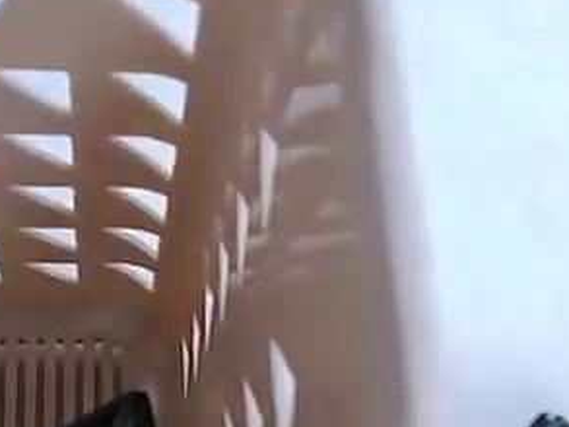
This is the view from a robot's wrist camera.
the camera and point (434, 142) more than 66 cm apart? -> Nope
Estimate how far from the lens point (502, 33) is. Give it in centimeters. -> 29.9 cm, roughly.
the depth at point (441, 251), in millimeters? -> Point (441, 251) sits about 264 mm away.
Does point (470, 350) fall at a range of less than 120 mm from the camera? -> Nope
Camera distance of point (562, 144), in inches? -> Around 11.3 in.
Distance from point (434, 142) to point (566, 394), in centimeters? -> They're about 8.3 cm apart.
